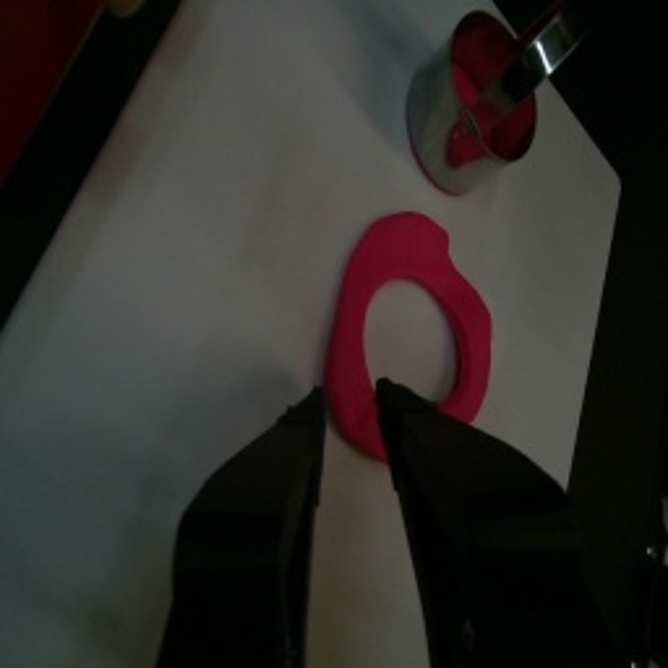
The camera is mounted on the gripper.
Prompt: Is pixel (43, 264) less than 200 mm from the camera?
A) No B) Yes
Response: B) Yes

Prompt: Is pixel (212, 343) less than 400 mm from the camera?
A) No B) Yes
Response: B) Yes

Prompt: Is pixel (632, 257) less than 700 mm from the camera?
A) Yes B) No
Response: A) Yes

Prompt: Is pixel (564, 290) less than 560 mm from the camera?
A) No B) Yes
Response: B) Yes

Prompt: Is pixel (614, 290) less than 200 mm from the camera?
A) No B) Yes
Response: A) No

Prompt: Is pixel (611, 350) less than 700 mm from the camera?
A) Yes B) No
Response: A) Yes

